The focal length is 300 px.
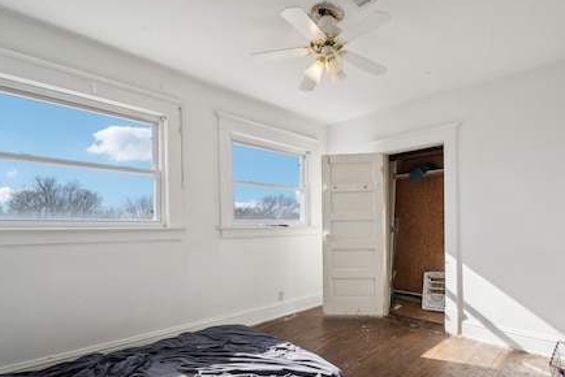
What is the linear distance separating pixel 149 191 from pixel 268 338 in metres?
1.80

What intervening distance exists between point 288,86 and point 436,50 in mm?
1502

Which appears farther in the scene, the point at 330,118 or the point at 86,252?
the point at 330,118

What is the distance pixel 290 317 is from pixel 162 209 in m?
1.95

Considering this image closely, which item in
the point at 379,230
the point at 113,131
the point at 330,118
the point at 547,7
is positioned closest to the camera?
the point at 547,7

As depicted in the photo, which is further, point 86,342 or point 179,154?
point 179,154

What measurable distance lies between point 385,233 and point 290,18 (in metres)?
2.69

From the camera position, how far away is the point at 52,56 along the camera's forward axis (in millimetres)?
2696

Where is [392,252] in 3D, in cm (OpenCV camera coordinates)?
(171, 99, 428)

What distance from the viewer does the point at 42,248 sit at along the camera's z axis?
2.49 metres

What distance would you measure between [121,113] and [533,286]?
405 centimetres

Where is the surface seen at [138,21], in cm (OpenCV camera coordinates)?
(-99, -118, 250)

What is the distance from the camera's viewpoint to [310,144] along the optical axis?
14.2ft

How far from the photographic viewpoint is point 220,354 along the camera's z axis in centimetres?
209

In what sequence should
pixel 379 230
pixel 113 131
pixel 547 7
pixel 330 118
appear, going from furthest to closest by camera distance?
pixel 330 118
pixel 379 230
pixel 113 131
pixel 547 7

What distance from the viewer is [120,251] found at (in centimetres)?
278

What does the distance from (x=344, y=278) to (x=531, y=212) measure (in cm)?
217

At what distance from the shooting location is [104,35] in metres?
2.73

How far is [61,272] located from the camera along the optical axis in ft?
8.29

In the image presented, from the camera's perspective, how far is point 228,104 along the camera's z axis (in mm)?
3595

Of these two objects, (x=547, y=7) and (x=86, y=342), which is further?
(x=86, y=342)

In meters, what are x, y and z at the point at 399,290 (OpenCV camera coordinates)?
(1.87, 1.63, 4.36)

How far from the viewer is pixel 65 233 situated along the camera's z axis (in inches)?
101
